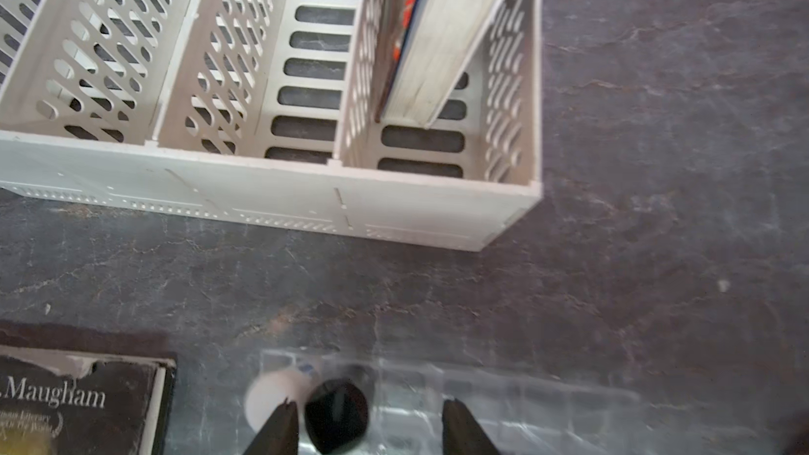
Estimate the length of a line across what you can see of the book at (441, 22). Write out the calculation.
Actual size ≈ 3.5 cm
Edge pixels: (414, 7), (479, 45)
Size in pixels = sqrt((479 - 414)^2 + (45 - 7)^2) = 75 px
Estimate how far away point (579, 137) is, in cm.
22.8
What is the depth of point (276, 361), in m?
0.201
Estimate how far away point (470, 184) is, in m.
0.128
